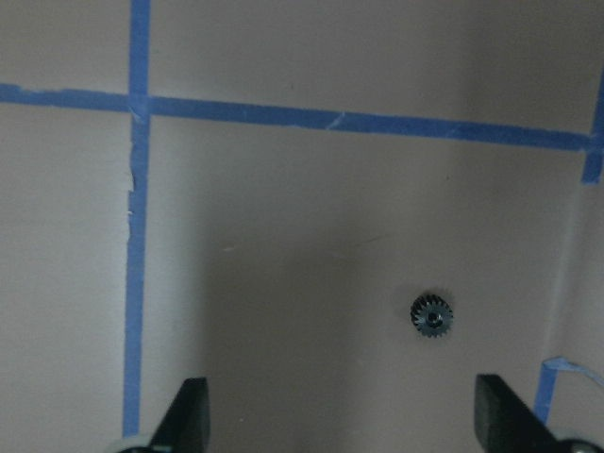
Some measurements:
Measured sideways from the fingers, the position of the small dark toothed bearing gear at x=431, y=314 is 5.8 centimetres to the right.
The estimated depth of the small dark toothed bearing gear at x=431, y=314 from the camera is 24.4 centimetres.
